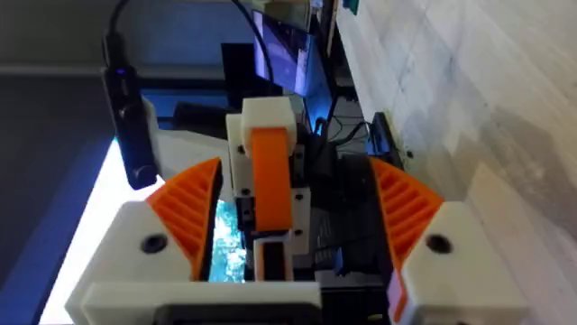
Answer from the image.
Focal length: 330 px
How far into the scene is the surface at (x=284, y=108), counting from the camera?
216 mm
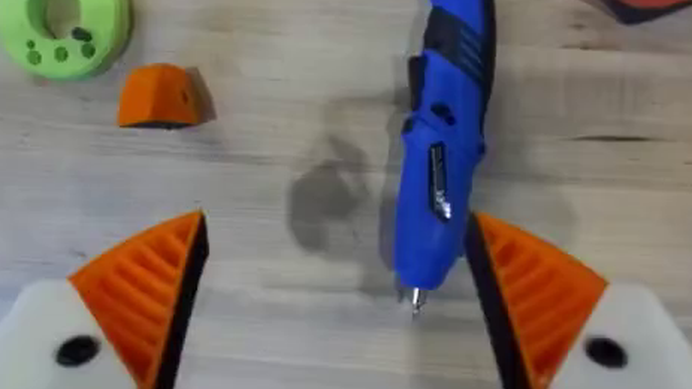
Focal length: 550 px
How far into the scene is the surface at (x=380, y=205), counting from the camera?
388 mm
